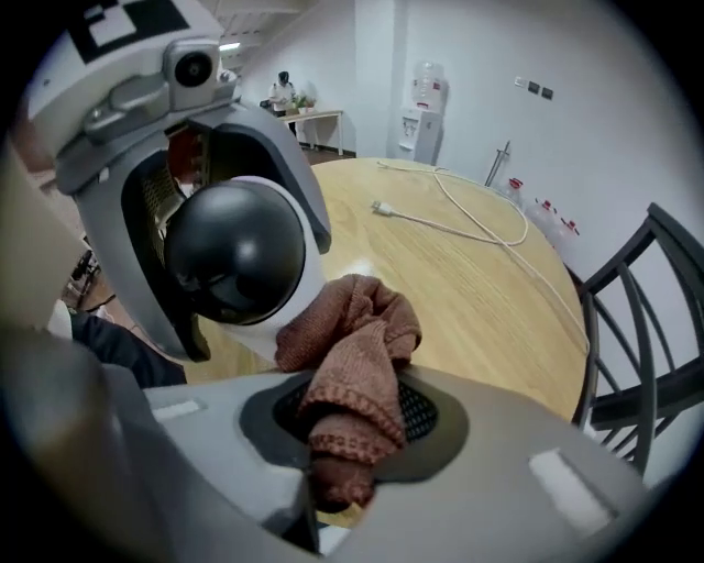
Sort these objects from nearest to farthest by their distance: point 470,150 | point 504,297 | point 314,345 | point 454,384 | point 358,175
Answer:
point 454,384 < point 314,345 < point 504,297 < point 358,175 < point 470,150

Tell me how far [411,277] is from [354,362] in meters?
0.11

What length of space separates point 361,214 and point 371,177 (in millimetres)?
135

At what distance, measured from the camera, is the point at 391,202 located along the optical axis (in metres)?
0.24

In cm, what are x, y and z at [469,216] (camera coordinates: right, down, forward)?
(18.2, -9.9, 23.0)

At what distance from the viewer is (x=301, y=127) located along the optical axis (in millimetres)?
2387

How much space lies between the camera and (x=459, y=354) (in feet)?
0.38

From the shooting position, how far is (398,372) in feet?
0.28

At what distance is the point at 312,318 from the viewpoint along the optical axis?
90mm

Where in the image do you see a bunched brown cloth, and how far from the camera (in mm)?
[355, 370], 71 mm

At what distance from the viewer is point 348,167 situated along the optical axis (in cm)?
32.9

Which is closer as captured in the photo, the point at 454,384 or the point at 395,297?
the point at 454,384

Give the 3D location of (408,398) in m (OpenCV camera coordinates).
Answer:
(0.025, 0.058, 0.069)

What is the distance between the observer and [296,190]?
81 millimetres

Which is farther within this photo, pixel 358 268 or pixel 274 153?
pixel 358 268

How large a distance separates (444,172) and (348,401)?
0.47m

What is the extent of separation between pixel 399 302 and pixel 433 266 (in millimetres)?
88

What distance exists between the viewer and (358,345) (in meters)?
0.08
